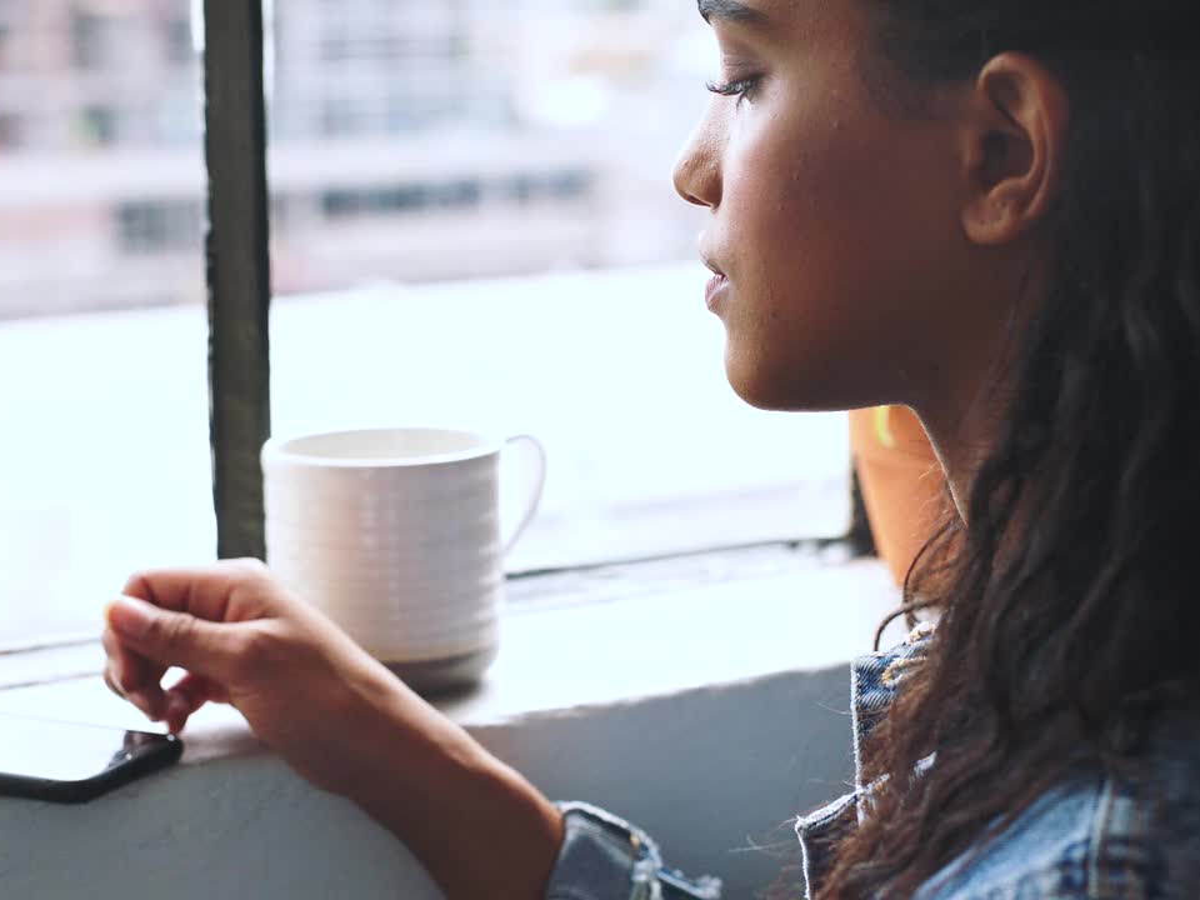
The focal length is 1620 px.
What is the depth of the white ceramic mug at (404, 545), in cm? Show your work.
Edges: (262, 484), (544, 484)
Real span ≈ 16.1 cm
Span in the image = 544 − 262 = 282 px
Depth = focal length × real span / span in the image = 1620 × 16.1 / 282 = 92.5 cm
